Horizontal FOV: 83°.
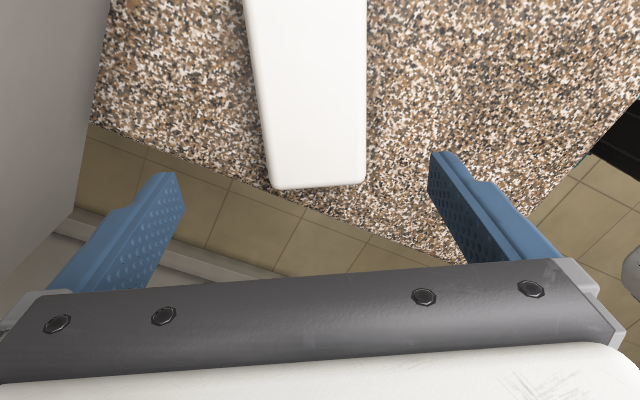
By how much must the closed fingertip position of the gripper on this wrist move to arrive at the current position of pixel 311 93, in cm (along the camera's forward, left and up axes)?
(12.5, 0.0, 7.6)

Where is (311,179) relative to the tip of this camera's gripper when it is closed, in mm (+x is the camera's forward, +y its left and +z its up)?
(164, 1, 10)

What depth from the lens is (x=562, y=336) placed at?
62 millimetres

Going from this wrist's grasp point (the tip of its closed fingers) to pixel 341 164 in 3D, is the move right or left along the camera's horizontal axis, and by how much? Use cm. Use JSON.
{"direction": "right", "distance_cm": 2.6}

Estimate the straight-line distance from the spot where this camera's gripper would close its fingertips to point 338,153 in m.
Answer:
0.158

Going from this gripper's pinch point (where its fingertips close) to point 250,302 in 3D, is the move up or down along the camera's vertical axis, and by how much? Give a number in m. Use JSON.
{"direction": "down", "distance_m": 0.029}

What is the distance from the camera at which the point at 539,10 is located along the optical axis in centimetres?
29.7

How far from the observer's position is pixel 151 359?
0.063m

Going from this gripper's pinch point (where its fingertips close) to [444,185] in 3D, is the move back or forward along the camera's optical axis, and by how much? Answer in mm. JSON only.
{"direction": "back", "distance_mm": 22}

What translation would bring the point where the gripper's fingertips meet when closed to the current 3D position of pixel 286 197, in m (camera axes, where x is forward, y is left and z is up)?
(0.215, 0.028, -0.006)

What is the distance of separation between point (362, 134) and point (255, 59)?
0.104 meters

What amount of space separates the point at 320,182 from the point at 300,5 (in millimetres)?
142

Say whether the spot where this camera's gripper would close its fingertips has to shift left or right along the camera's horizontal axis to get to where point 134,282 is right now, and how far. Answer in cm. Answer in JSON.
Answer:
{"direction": "left", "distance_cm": 5.3}

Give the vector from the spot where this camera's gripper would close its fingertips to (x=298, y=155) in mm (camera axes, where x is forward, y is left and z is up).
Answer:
(152, 12, 30)

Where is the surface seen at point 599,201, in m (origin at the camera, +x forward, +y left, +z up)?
(1.551, -1.187, -0.006)

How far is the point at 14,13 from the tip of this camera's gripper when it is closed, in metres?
0.175

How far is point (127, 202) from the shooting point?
4.783ft

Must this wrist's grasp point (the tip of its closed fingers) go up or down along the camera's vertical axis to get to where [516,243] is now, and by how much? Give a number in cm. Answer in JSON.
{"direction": "down", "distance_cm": 2.0}

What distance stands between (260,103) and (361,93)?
0.081 m

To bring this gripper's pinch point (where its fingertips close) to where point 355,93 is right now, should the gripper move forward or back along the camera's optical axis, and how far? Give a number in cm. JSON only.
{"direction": "forward", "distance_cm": 12.7}
